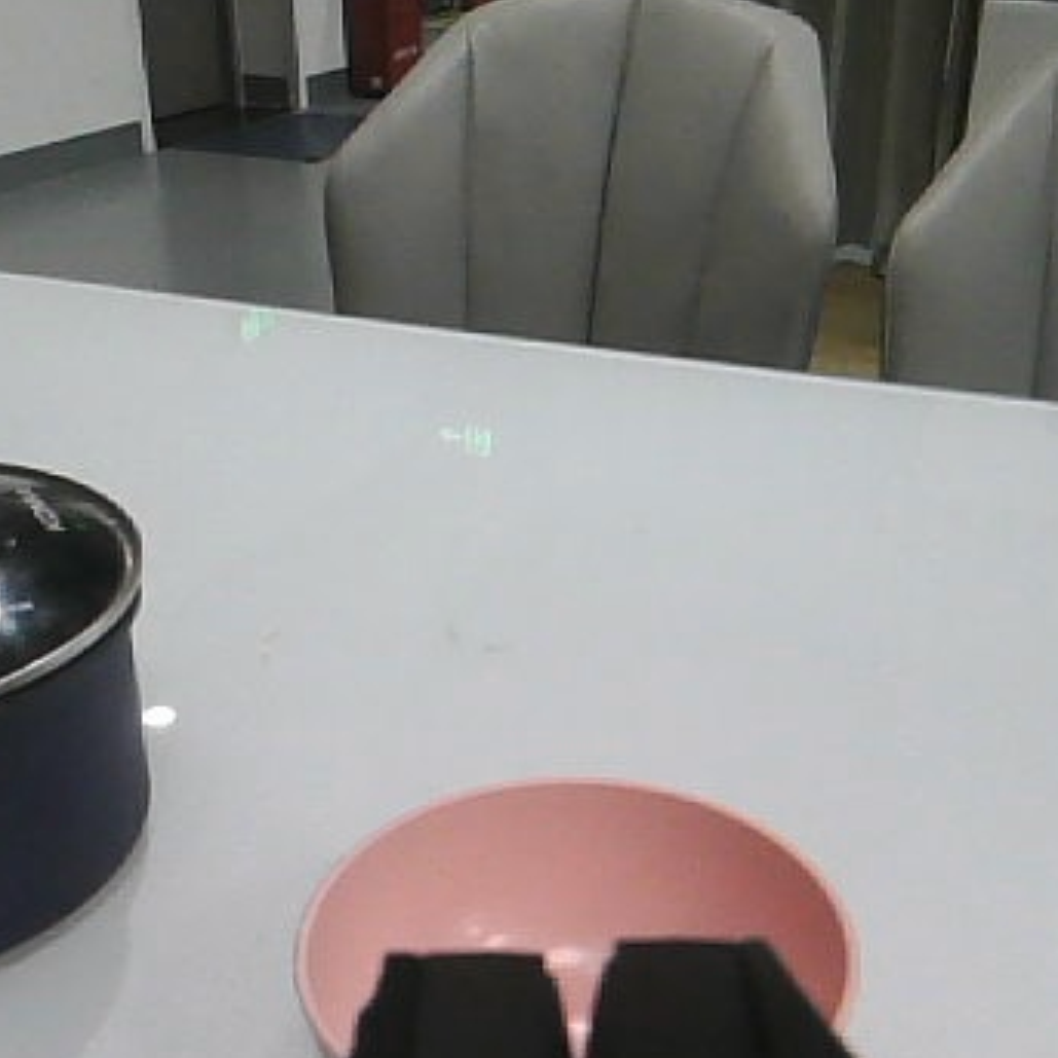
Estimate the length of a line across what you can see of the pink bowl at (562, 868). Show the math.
Real size ≈ 13.5 cm
Opposite edges: (305, 924), (845, 910)
Size in pixels = √((845 − 305)² + (924 − 910)²) = 540 px
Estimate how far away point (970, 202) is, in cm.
123.2
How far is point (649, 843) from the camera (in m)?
0.431
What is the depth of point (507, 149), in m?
1.452
